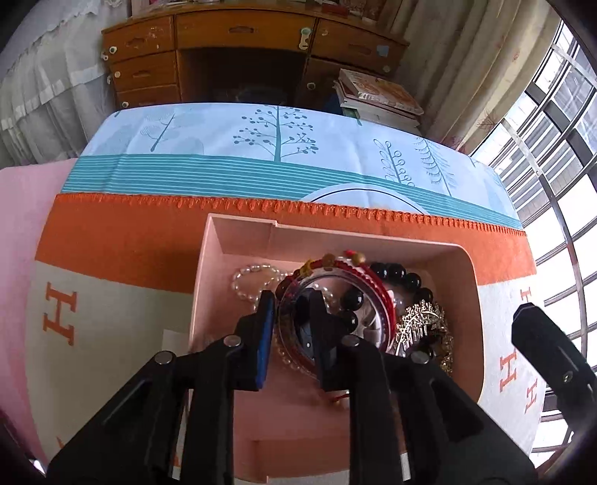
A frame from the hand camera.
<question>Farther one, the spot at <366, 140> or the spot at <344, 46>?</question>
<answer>spot at <344, 46></answer>
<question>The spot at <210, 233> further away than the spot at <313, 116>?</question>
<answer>Nope.</answer>
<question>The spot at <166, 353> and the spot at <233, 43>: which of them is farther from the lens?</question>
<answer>spot at <233, 43></answer>
